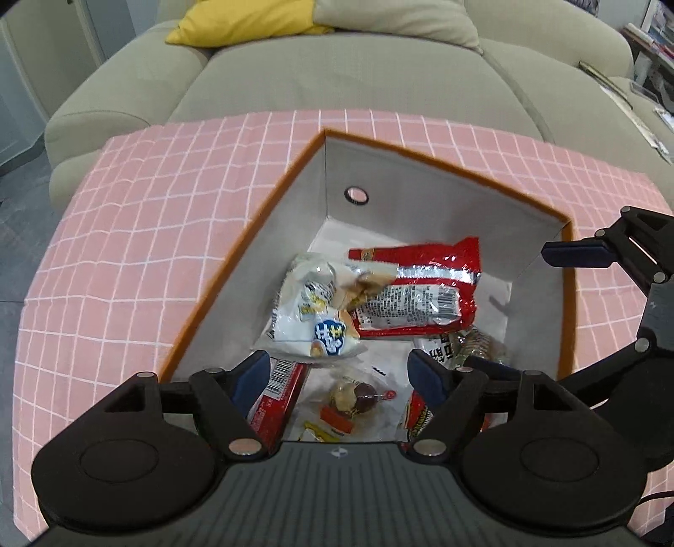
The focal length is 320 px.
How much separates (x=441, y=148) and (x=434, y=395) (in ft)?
1.245

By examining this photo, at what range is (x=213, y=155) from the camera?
0.381m

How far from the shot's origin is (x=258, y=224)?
0.628 ft

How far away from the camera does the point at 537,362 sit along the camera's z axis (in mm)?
188

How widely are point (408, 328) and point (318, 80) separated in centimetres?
46.7

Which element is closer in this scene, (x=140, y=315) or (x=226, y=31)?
(x=140, y=315)

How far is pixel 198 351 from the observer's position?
169 millimetres

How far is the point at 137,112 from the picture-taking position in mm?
434

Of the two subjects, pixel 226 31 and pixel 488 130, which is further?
pixel 226 31

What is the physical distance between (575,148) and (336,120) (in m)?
0.466

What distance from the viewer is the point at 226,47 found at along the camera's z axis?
1.965 feet

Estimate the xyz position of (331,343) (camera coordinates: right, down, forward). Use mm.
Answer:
(-5, 41, 204)

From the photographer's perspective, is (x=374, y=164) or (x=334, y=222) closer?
(x=374, y=164)

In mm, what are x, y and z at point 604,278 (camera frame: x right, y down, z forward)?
(344, -4, 300)

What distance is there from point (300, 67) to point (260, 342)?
523 mm

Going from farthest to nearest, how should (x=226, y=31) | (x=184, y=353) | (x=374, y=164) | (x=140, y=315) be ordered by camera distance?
1. (x=226, y=31)
2. (x=140, y=315)
3. (x=374, y=164)
4. (x=184, y=353)

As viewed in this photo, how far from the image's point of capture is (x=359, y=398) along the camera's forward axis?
21.0cm

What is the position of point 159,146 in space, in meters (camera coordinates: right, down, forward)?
(-0.279, -0.210, 0.397)

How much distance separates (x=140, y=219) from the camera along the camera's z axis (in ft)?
1.078

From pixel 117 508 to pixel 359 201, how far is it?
0.286m

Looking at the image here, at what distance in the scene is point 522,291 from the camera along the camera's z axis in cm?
25.9

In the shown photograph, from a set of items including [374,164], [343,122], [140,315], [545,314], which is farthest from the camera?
[343,122]

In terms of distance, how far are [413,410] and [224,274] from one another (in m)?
0.150
